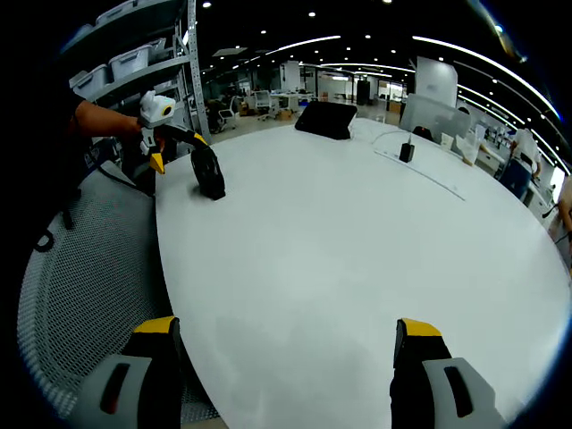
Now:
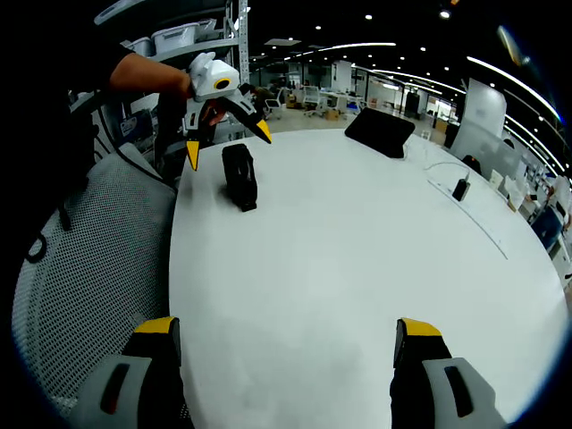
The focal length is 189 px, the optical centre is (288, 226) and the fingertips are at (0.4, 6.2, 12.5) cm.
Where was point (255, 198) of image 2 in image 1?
[224, 187]
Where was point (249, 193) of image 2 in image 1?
[218, 184]
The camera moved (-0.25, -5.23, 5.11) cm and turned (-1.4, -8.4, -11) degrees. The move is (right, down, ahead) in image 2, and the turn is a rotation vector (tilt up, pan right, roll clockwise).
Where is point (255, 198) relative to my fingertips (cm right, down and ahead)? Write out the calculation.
Match in image 1: (224, 187)
Lens distortion: too large to triangulate
Estimated depth: about 29.2 cm
Right of the camera: about -5.1 cm
Down from the camera: about -4.5 cm
Offset = (right, down, depth) - fingertips = (-5.1, -4.5, 29.2) - (0.4, 6.2, 12.5) = (-5.5, -10.7, 16.7) cm
Between the fingers? no
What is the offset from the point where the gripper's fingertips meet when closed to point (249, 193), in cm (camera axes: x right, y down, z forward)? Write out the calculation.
Match in image 1: (218, 184)
Lens distortion: too large to triangulate
Estimated depth: about 28.6 cm
Right of the camera: about -6.0 cm
Down from the camera: about -5.2 cm
Offset = (right, down, depth) - fingertips = (-6.0, -5.2, 28.6) - (0.4, 6.2, 12.5) = (-6.4, -11.4, 16.1) cm
Between the fingers? no
